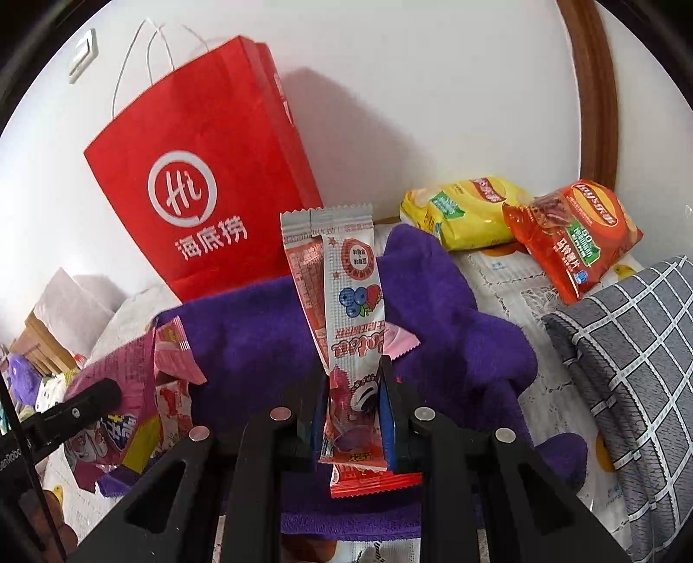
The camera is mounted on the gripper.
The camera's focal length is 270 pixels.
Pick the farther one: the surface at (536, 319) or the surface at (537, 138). the surface at (537, 138)
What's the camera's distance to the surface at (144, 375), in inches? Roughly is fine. 5 inches
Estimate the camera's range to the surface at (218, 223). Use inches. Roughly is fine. 10 inches
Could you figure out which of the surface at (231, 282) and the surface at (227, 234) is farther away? the surface at (231, 282)
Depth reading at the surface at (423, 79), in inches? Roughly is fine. 10 inches
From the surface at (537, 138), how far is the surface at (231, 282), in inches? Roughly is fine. 19 inches
